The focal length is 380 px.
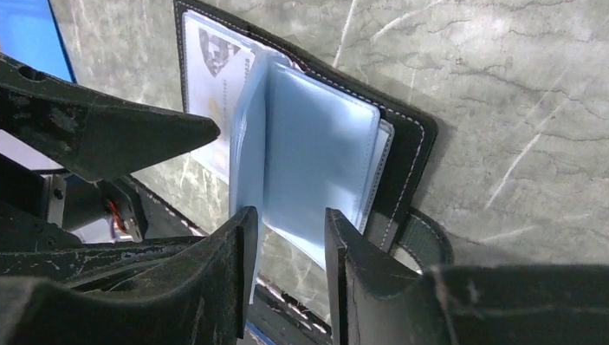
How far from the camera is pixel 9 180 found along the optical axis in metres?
0.178

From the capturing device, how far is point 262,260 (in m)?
0.258

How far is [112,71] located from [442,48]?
0.295 meters

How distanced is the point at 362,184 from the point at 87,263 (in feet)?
0.345

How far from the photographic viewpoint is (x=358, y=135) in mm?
149

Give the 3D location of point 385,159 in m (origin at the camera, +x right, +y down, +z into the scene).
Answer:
(0.032, -0.005, 0.146)

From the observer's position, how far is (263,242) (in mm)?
247

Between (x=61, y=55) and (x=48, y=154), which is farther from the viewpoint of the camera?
(x=61, y=55)

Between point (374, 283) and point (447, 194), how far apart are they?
79 millimetres

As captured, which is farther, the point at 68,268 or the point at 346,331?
the point at 68,268

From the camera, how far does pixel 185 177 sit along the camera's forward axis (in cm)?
29.5

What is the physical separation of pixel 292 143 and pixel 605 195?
115mm

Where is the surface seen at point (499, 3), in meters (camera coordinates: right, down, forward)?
(0.054, -0.047, 0.103)

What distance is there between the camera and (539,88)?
10.5 centimetres

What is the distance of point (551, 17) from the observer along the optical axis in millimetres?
96

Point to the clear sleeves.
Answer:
[313,161]

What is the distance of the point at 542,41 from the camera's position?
0.100 meters

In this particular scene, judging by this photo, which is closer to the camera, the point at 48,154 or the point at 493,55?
the point at 493,55
